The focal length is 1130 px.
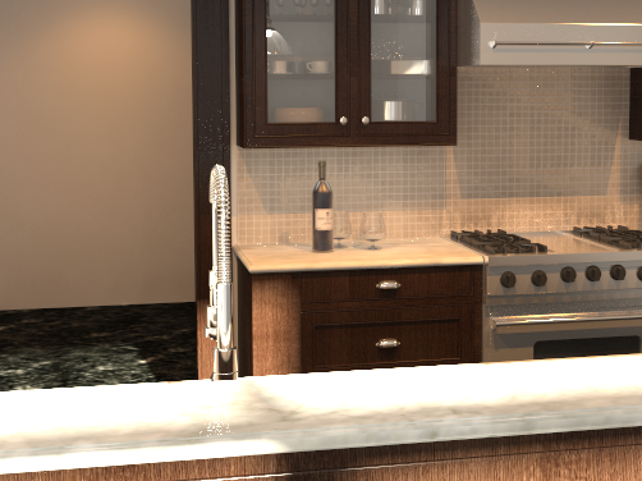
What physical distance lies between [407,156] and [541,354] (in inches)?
42.1

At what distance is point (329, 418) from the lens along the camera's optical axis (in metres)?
1.69

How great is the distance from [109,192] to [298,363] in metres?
4.21

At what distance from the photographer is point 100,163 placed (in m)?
8.27

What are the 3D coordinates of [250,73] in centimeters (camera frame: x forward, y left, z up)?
(456, 29, 68)

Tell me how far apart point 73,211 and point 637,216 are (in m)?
4.45

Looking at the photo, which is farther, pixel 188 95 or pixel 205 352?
pixel 188 95

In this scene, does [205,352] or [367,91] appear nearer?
[367,91]

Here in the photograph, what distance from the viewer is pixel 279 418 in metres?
1.69

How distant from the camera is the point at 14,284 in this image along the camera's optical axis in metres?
8.27

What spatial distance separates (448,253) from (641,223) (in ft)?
4.00

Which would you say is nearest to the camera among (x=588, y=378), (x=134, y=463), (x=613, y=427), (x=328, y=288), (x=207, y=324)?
(x=134, y=463)

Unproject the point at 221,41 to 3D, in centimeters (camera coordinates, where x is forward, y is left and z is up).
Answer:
(480, 42, 85)

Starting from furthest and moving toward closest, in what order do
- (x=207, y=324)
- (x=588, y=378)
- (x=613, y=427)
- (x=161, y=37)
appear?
(x=161, y=37) → (x=207, y=324) → (x=588, y=378) → (x=613, y=427)

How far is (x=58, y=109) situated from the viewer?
816 centimetres

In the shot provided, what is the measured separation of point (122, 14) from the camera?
26.7 feet

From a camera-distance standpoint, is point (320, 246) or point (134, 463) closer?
point (134, 463)

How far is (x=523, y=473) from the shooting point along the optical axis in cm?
173

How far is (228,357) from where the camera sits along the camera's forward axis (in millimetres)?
2053

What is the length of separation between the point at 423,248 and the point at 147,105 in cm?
405

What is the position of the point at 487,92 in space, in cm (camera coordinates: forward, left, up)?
(506, -76, 67)

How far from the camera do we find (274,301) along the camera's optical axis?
4.39 m

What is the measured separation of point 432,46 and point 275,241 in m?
1.09
